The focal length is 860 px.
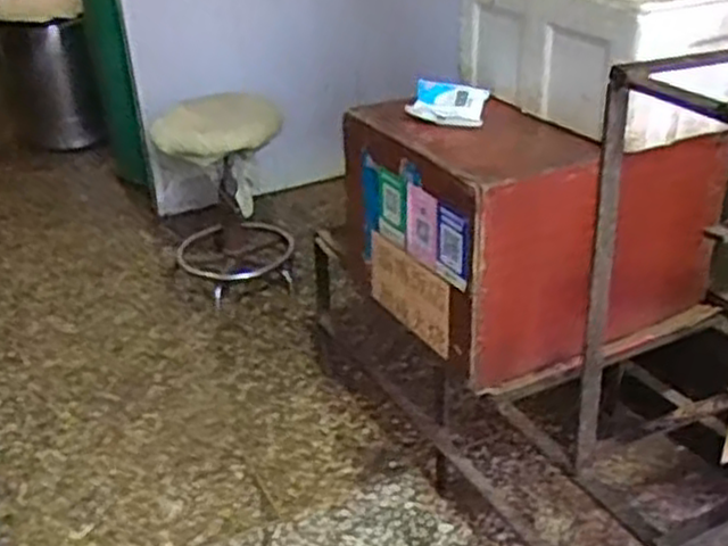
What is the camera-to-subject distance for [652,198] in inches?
54.41

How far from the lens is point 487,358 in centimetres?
128.1

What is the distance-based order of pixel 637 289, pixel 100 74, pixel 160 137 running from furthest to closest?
1. pixel 100 74
2. pixel 160 137
3. pixel 637 289

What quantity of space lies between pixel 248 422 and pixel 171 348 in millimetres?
362

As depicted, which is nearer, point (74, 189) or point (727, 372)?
point (727, 372)

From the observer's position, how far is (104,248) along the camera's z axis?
8.047 feet

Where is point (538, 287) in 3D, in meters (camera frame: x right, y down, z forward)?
(0.255, 0.021, 1.244)

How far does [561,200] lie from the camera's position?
3.885 ft

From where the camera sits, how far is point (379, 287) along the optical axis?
1470 millimetres

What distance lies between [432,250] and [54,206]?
5.885 feet

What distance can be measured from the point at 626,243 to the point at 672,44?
36.1cm

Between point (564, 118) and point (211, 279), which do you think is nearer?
point (564, 118)

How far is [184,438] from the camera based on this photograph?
1766mm

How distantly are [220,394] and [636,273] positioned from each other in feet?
2.958

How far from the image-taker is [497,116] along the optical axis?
1390mm

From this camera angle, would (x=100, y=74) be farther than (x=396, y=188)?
Yes

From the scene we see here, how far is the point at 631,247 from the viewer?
1457 millimetres

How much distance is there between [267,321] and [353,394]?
0.383 metres

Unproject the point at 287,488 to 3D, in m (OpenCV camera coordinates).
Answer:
(-0.145, 0.408, 1.627)

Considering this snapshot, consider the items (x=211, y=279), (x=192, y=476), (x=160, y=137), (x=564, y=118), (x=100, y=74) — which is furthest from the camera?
(x=100, y=74)

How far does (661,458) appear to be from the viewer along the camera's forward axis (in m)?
1.638

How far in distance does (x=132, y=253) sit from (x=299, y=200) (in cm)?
58.0

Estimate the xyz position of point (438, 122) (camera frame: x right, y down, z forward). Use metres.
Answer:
(0.118, -0.237, 1.353)
